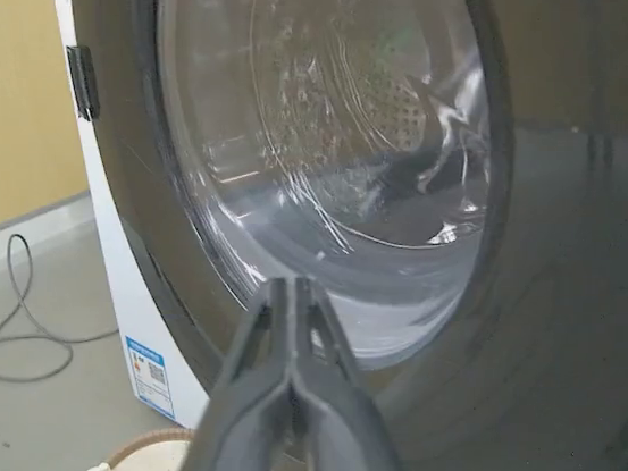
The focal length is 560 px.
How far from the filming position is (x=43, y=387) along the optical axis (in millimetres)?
796

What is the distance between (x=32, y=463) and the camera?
67.8 cm

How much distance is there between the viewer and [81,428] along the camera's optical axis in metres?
0.731

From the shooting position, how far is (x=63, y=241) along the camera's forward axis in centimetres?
119.3

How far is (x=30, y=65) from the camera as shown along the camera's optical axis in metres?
1.034

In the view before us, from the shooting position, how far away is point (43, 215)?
1158 mm

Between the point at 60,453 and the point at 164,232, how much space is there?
0.408m

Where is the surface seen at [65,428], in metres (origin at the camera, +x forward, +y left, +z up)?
(0.730, 0.343, -0.267)

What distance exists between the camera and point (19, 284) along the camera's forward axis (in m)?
1.044

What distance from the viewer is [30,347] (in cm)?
87.4

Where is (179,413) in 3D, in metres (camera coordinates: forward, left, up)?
(0.681, 0.169, -0.227)

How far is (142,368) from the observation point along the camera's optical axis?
0.688 metres

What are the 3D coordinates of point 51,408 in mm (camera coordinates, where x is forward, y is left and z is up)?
(763, 378, -250)
